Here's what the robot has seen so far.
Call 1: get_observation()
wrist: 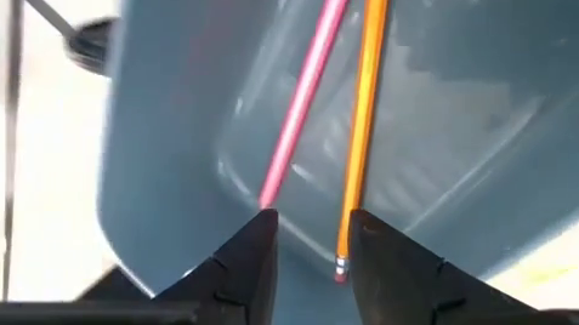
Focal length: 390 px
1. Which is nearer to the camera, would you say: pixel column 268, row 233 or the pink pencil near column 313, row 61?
Pixel column 268, row 233.
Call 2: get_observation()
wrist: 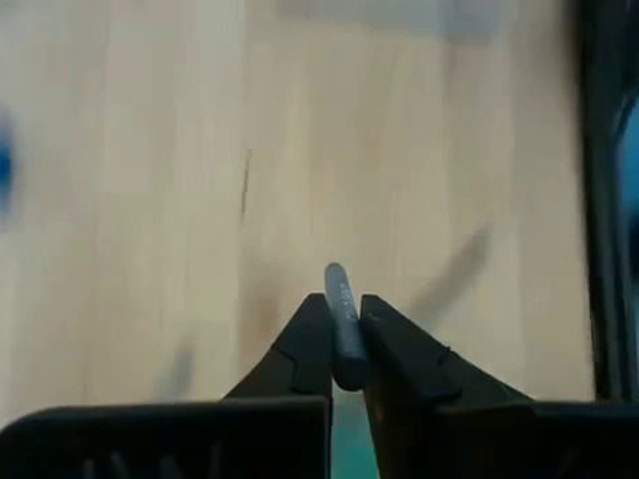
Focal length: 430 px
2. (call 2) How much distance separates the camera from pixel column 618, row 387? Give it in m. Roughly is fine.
About 0.29 m.
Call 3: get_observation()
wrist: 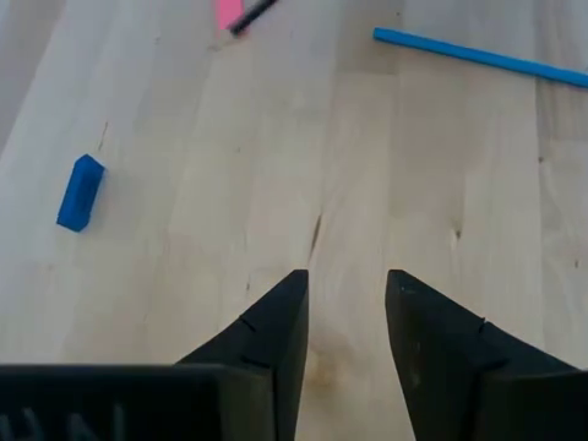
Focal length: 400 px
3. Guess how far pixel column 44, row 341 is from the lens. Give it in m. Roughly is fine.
About 0.25 m.
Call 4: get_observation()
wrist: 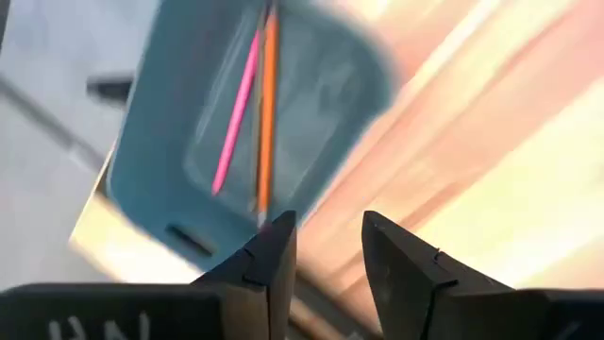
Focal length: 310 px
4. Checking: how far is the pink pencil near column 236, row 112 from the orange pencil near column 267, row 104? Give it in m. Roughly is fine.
About 0.03 m.
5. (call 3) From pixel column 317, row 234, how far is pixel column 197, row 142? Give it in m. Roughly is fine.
About 0.11 m.
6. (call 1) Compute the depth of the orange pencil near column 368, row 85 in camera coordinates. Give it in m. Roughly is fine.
About 0.16 m.
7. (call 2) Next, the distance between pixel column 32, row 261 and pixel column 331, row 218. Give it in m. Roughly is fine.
About 0.19 m.
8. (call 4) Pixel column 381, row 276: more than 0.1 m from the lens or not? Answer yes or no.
No.
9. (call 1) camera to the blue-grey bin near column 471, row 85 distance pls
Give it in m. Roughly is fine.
About 0.15 m.
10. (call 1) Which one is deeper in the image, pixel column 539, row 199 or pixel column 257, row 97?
Pixel column 257, row 97.
